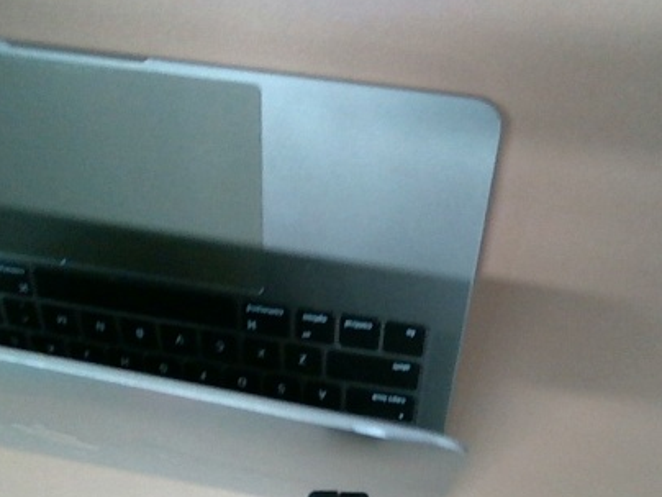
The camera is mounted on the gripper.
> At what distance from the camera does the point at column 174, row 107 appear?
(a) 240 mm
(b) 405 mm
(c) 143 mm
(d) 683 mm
(a) 240 mm
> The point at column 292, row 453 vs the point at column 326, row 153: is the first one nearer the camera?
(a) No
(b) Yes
(a) No
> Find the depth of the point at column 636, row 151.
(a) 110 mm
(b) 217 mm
(b) 217 mm
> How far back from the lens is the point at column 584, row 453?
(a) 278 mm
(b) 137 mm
(a) 278 mm
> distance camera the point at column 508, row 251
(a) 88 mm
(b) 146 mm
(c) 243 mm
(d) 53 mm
(c) 243 mm
